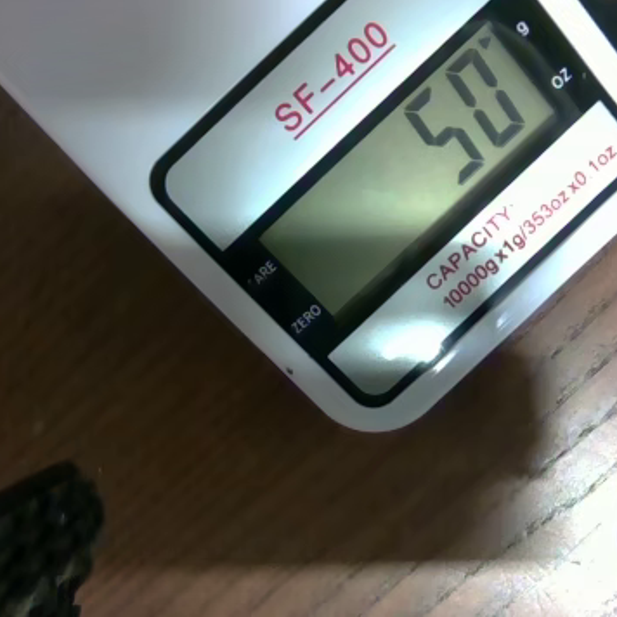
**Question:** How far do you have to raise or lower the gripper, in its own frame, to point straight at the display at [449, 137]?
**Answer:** Up: 2.2 inches

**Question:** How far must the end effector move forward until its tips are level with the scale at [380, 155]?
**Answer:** Approx. 1.0 inches

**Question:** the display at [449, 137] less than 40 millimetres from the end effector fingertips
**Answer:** No

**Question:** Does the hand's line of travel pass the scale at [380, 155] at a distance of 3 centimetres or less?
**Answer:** No

